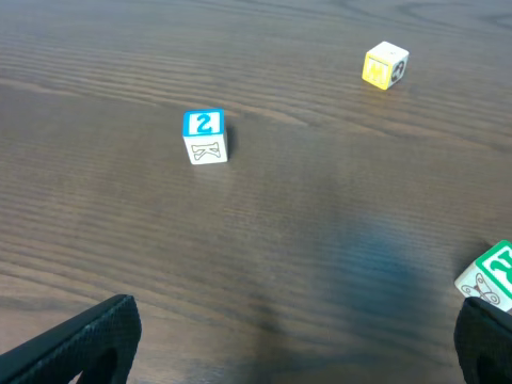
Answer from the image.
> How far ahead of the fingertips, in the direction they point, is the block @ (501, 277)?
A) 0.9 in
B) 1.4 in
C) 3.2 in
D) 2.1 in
C
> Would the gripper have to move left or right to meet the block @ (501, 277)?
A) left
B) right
B
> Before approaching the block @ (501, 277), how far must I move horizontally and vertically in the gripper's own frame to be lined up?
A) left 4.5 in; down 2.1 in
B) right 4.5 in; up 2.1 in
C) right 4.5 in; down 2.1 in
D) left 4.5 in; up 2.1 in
C
